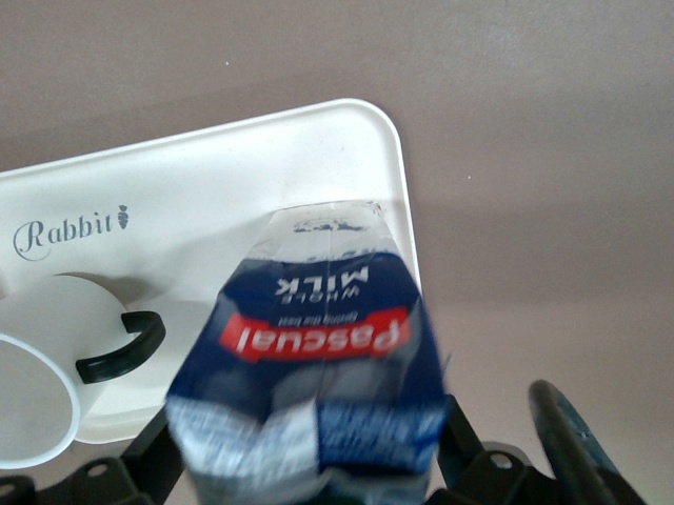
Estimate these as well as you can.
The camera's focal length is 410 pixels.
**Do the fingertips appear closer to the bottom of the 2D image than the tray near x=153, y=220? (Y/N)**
Y.

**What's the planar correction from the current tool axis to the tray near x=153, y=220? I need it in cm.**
The gripper should go 11.5 cm to the left and 6.9 cm up.

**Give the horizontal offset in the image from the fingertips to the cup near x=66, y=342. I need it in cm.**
Looks like 14.3 cm to the left.

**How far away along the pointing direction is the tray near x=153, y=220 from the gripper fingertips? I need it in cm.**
Around 12.2 cm forward.

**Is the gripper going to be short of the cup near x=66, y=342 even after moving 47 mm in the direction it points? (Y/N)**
Y

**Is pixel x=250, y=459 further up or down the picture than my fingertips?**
In the picture, pixel x=250, y=459 appears further down.

